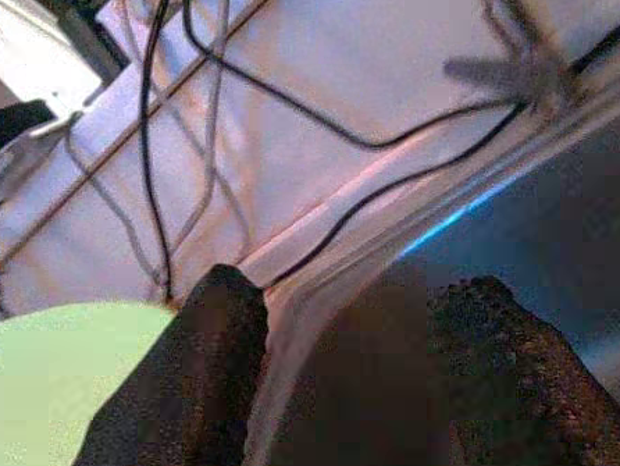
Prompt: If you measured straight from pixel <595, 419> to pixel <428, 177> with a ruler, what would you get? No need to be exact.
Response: 42 cm.

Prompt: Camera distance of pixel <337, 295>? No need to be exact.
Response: 44 cm.

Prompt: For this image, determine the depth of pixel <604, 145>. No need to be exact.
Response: 36 cm.

